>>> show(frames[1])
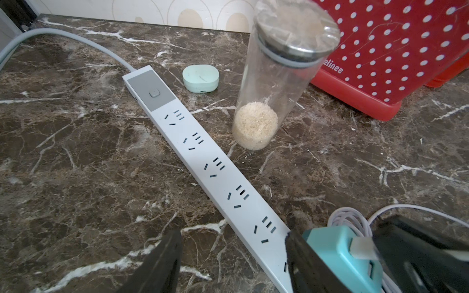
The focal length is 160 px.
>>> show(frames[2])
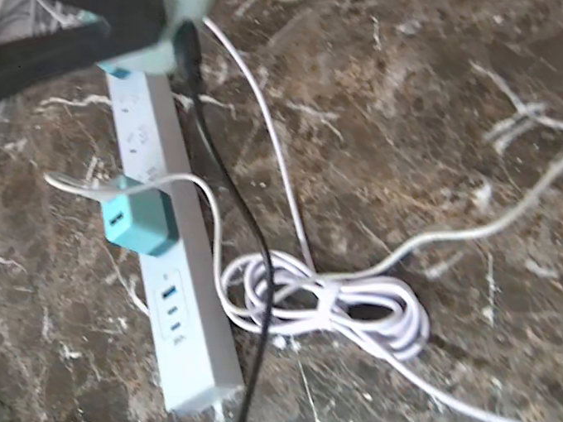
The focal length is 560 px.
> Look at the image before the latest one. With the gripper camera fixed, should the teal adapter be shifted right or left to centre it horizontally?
left
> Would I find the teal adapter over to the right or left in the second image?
left
